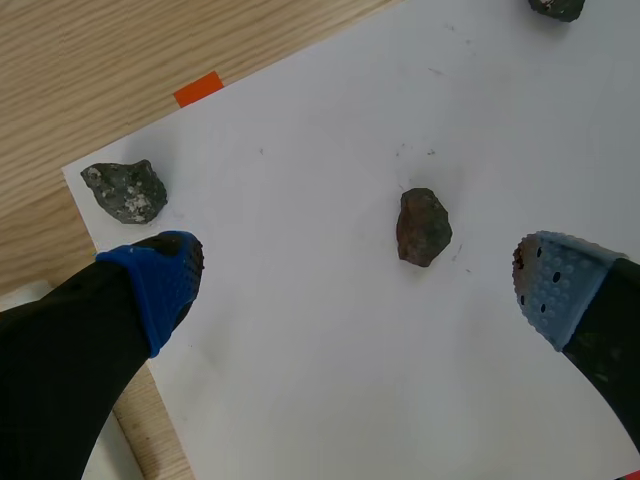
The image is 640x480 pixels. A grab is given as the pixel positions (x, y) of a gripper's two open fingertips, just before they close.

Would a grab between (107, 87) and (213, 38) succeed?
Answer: No

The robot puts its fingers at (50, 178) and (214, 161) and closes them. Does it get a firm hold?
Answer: Yes

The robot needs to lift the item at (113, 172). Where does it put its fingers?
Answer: [[129, 250], [143, 133]]

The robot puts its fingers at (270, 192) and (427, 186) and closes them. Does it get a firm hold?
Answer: No

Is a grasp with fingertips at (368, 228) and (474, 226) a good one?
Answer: Yes

